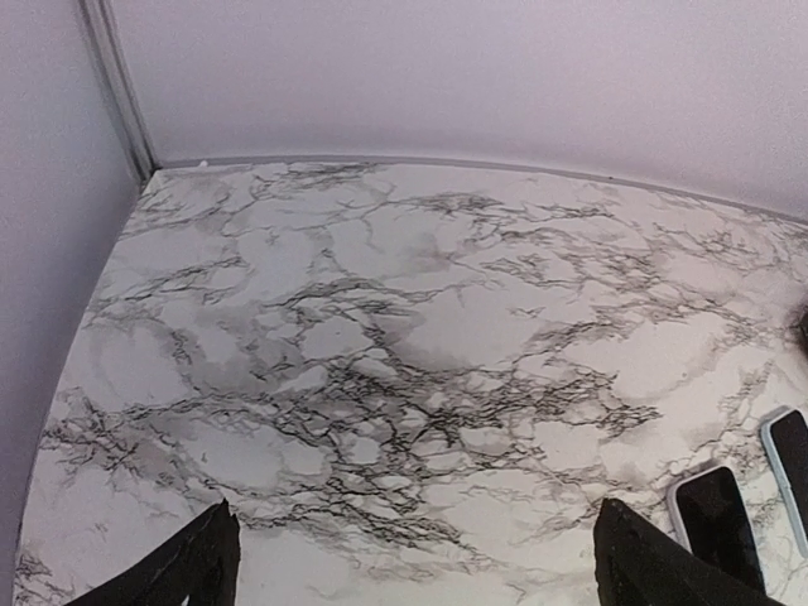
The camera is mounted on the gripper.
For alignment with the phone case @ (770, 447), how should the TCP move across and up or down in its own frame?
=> Right 34.3 centimeters / down 15.4 centimeters.
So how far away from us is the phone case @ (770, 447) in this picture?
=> 29.4 centimeters.
